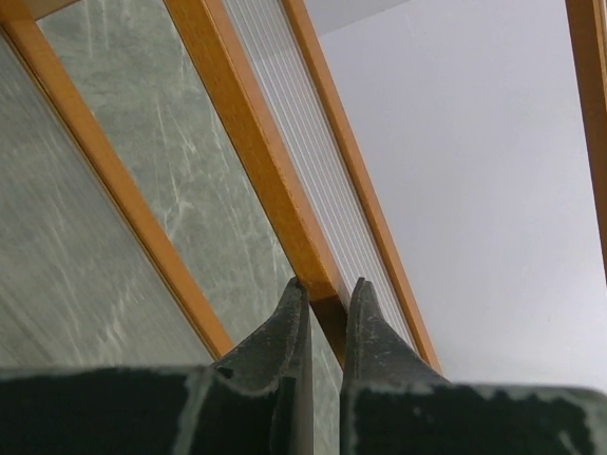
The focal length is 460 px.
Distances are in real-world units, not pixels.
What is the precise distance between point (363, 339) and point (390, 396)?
61 mm

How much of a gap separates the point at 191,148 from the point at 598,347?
0.538 meters

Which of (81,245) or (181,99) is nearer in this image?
(81,245)

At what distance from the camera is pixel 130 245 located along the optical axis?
1.001 ft

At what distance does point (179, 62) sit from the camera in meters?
0.456

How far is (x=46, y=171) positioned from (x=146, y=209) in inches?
3.03

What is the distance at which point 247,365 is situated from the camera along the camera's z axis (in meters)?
0.080

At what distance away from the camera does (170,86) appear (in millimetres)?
424

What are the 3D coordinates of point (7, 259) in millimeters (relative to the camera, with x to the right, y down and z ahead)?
(-135, 15, 225)

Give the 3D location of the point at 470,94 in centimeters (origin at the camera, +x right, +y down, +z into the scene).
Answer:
(21.5, -17.1, 56.6)

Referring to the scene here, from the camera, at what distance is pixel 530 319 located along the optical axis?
0.560 m

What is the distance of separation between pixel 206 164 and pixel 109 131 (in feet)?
0.421

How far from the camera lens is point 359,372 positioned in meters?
0.075

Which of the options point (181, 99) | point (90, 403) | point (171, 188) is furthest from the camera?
point (181, 99)

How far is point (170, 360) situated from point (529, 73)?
1.709 ft

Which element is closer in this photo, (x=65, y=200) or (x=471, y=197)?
(x=65, y=200)

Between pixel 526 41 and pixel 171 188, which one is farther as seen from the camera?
pixel 526 41

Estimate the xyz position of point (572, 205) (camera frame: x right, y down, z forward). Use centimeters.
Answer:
(33.9, -2.8, 53.8)

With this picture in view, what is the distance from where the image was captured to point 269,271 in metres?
0.506

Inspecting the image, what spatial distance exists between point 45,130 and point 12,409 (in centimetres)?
27.3

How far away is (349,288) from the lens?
136mm

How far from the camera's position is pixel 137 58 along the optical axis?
385mm

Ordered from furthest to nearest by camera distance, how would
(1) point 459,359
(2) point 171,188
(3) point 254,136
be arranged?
(1) point 459,359 → (2) point 171,188 → (3) point 254,136
